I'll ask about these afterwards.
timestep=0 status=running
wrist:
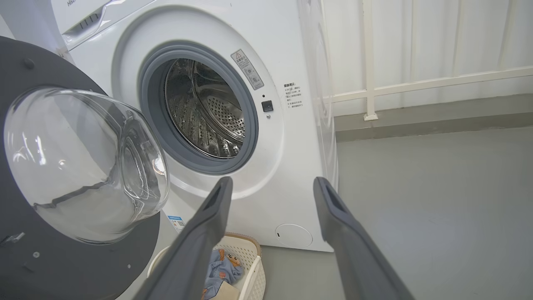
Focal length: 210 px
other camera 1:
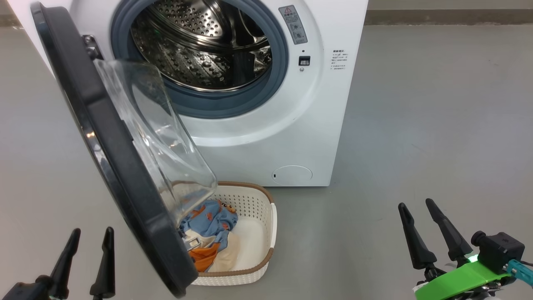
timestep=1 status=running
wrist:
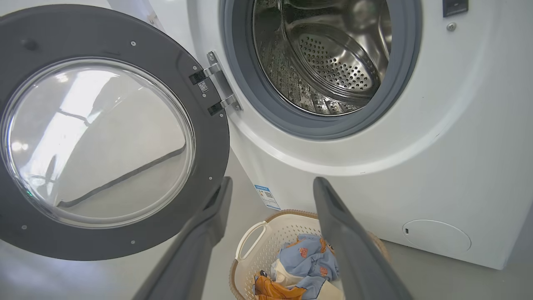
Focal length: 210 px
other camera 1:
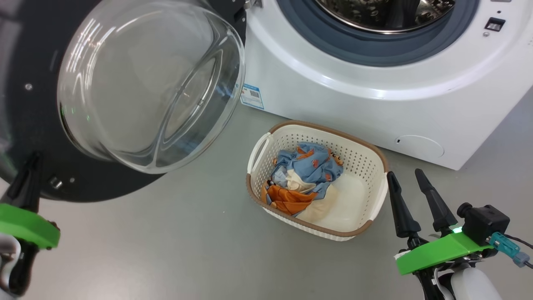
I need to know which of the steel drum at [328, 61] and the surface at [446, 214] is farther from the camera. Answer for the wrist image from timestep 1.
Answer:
The steel drum at [328, 61]
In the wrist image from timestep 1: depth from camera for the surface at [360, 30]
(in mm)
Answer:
Approximately 527 mm
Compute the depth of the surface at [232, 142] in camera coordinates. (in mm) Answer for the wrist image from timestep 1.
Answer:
Approximately 582 mm
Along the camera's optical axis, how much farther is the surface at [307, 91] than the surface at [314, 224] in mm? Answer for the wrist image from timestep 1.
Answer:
Approximately 178 mm
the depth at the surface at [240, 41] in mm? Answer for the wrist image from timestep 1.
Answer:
Approximately 399 mm
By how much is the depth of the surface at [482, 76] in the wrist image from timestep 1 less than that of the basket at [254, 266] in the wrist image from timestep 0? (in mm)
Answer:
243 mm
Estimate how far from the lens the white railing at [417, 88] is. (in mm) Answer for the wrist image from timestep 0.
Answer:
Approximately 1029 mm
